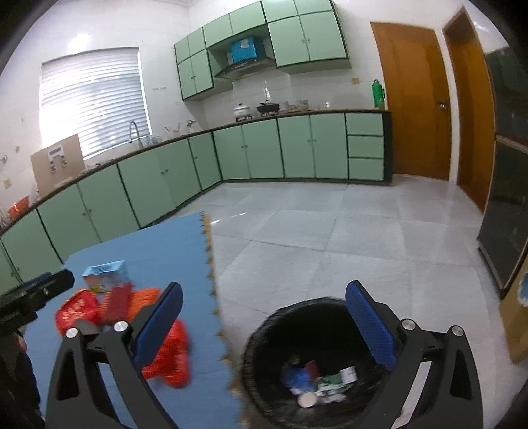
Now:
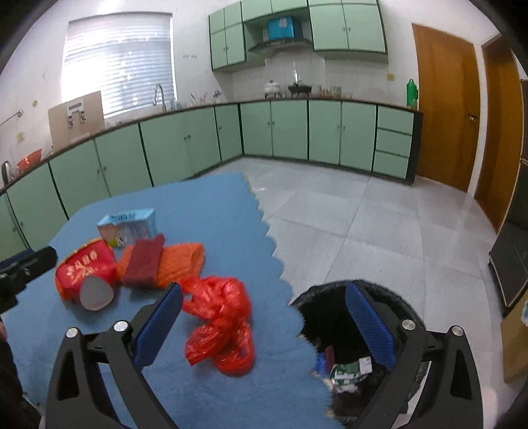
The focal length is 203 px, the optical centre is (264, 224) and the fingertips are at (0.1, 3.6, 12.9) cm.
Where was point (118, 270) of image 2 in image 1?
[100, 313]
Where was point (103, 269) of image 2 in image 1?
[90, 312]
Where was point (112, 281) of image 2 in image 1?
[96, 322]
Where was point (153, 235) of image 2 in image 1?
[124, 282]
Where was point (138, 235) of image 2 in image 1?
[115, 281]
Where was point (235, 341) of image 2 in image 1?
[173, 363]
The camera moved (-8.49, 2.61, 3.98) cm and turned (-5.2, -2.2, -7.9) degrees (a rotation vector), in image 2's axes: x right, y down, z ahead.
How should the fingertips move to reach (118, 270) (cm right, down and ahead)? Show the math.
Same point in image 1: (100, 313)
Lens distortion: too large to triangulate
Estimated depth: about 19.8 cm
Right of the camera: about -18.1 cm
Down from the camera: about 5.7 cm
From the fingertips = (right, down, depth) - fingertips = (-18.1, 5.7, 19.8) - (0.1, 3.6, 12.9) = (-18.2, 2.1, 6.9) cm
Between the fingers? no
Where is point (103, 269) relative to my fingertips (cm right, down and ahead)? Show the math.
Same point in image 1: (90, 312)
Lens distortion: too large to triangulate
Estimated depth: about 17.9 cm
Right of the camera: about -19.0 cm
Down from the camera: about 5.3 cm
From the fingertips = (right, down, depth) - fingertips = (-19.0, 5.3, 17.9) - (0.1, 3.6, 12.9) = (-19.1, 1.7, 5.0) cm
Between the fingers? no
